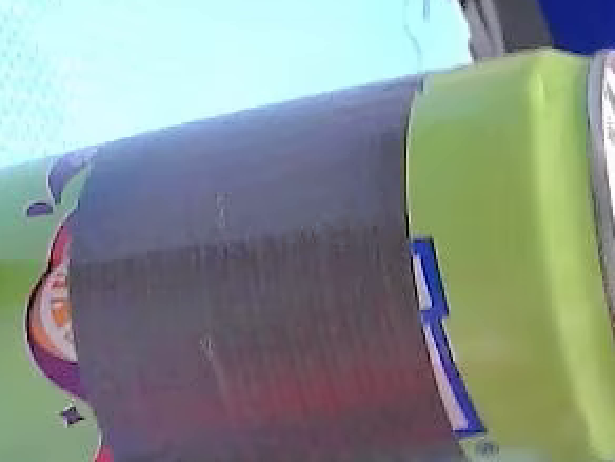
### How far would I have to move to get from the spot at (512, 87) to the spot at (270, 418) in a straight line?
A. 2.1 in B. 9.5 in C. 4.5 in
A.

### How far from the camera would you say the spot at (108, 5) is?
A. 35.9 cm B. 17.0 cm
A.

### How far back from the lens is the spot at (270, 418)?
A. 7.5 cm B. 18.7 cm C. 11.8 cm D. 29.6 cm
B.

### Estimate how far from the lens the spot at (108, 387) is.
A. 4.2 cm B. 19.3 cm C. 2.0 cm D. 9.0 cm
B.

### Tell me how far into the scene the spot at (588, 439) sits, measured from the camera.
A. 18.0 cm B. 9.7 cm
A.

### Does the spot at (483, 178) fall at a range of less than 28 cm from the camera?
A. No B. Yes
B.

